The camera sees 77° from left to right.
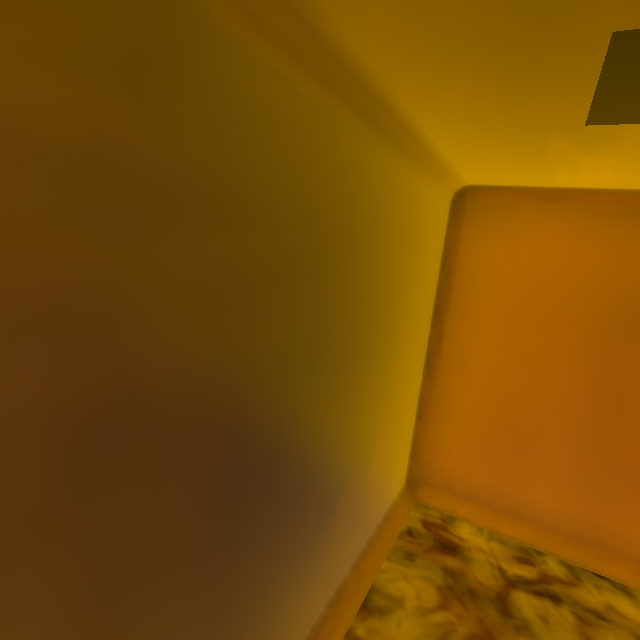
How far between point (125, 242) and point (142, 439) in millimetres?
49

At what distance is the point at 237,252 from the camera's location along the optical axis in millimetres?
120

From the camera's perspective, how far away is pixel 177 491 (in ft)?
0.382

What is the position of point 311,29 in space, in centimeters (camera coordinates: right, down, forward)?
(-0.2, -8.6, 11.8)

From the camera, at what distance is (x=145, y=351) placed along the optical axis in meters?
0.098

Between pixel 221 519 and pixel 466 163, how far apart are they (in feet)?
0.834

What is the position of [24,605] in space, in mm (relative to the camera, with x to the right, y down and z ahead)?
(-61, 59, 83)

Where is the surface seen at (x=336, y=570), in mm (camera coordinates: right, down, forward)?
(11, 162, 261)

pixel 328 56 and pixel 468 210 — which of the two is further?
pixel 468 210

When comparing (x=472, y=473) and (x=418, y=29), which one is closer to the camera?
(x=418, y=29)

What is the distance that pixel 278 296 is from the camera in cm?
14.4

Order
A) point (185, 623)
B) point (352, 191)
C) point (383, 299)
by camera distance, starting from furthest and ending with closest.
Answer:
point (383, 299), point (352, 191), point (185, 623)

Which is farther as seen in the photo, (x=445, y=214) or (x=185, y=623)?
(x=445, y=214)

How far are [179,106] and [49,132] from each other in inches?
1.24

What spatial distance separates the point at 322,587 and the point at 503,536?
201 millimetres

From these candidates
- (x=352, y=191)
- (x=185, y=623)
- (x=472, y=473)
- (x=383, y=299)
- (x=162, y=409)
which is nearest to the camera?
(x=162, y=409)

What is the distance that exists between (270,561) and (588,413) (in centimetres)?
28.7

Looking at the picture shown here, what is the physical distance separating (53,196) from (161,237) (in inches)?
0.98

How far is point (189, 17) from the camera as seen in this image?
0.300 ft

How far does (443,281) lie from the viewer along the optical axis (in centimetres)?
36.8

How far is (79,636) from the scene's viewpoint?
0.315 feet

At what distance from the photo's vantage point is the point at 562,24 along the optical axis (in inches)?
4.16

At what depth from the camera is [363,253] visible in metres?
0.204
